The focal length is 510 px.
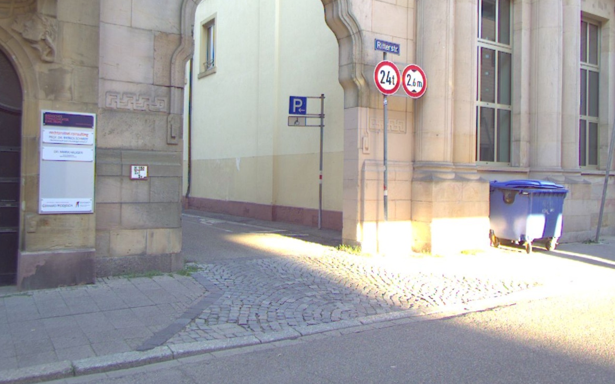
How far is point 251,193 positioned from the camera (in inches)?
585

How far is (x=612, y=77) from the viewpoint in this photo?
1420cm

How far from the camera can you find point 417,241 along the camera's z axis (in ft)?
31.8

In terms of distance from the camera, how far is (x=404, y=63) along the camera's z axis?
9.42 meters

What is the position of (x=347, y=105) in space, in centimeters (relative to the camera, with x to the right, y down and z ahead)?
(71, -151, 934)

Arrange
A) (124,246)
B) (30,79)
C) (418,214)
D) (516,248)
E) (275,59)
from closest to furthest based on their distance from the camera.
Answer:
1. (30,79)
2. (124,246)
3. (418,214)
4. (516,248)
5. (275,59)

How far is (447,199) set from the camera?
9766 mm

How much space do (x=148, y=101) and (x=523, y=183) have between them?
736 centimetres

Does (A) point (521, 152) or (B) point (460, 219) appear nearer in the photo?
(B) point (460, 219)

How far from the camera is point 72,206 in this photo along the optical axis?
6.08 meters

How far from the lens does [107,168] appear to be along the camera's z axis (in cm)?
662

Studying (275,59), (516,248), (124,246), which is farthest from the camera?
(275,59)

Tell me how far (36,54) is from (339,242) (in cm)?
589

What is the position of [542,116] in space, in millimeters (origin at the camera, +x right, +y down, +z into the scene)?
(5181, -1624, 11871)

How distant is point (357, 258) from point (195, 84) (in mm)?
11660

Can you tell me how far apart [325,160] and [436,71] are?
3475mm

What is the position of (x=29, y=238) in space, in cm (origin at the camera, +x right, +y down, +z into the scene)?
(-328, 53, 580)

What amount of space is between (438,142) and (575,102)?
15.6 ft

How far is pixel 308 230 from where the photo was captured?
11.4 metres

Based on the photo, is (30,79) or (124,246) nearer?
(30,79)

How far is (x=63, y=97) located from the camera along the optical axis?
5.98m

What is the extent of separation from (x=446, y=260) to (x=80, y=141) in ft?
19.9

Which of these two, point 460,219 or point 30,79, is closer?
point 30,79
